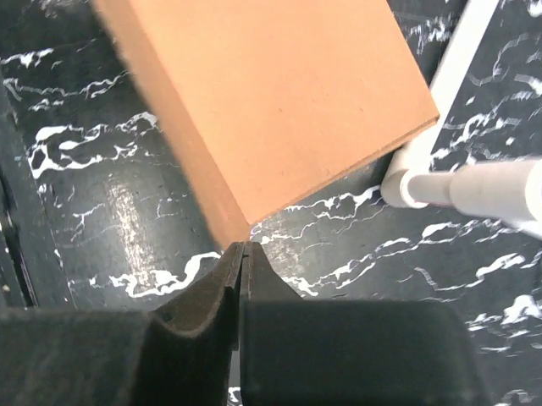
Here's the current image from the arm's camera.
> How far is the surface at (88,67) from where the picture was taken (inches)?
about 12.2 inches
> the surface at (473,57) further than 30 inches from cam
no
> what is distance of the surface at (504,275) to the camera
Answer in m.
about 0.379 metres
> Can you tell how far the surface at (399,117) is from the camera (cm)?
about 28.7 centimetres
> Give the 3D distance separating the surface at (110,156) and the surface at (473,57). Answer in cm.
about 36.1 centimetres
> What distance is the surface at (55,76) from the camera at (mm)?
about 307 millimetres
